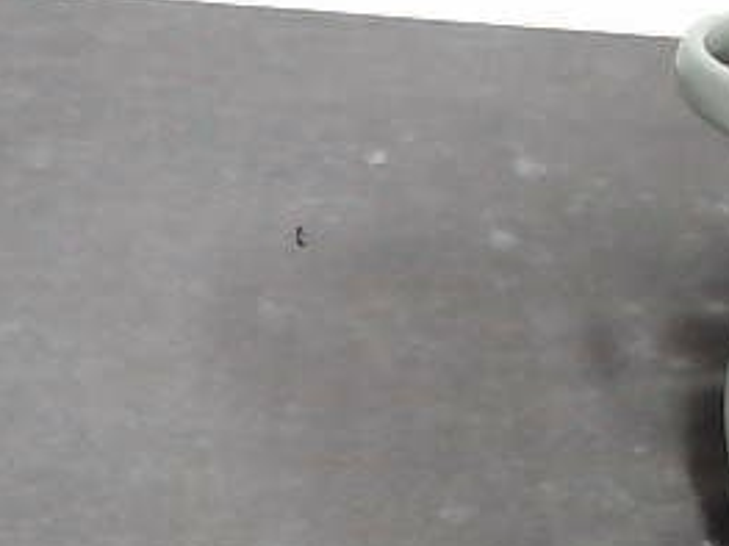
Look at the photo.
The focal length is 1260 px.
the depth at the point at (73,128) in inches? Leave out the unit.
21.8
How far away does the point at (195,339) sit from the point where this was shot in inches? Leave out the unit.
15.9
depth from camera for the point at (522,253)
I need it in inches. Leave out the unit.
18.9
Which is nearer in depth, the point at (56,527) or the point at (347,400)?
point at (56,527)
